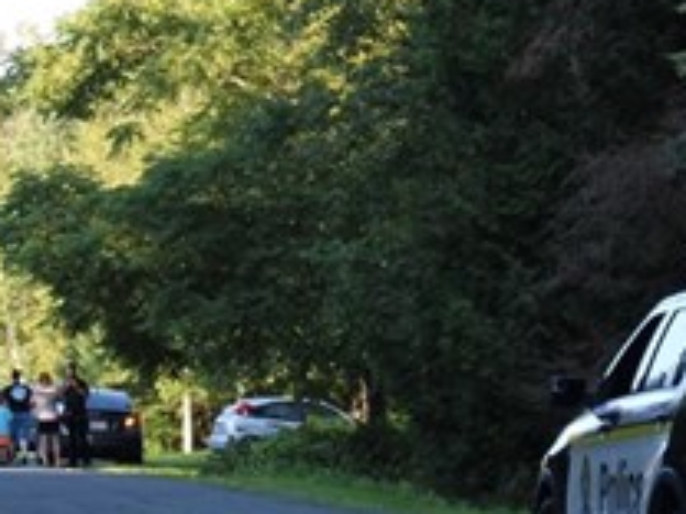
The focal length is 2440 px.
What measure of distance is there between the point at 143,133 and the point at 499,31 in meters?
21.8

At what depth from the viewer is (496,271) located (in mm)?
35431

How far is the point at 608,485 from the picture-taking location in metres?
12.7

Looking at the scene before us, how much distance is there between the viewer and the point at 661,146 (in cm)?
2796

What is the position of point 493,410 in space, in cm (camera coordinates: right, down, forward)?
(221, 226, 3596)

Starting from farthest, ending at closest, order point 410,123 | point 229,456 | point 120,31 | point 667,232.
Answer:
point 120,31 → point 229,456 → point 410,123 → point 667,232

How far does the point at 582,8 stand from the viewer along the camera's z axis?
30.8 meters

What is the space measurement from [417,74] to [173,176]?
34.4 ft

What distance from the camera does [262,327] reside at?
4757cm

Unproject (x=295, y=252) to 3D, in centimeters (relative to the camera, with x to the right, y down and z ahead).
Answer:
(-89, -9, 4535)

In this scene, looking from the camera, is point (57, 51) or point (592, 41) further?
point (57, 51)

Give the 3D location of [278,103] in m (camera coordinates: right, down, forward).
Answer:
(-1.18, -2.82, 44.88)

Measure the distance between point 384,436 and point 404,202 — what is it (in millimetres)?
8465

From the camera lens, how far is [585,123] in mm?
33993

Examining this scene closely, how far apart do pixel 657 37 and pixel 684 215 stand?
4757mm

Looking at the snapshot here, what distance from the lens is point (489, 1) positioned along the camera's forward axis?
36.1 m

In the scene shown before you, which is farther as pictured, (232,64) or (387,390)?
(232,64)

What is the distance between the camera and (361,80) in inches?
1537

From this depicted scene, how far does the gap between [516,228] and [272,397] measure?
28574mm

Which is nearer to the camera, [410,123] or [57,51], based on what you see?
[410,123]

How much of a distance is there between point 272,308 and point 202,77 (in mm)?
6647

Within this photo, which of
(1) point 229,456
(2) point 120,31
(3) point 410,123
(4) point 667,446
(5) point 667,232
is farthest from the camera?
(2) point 120,31

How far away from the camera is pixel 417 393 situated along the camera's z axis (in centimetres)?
3724
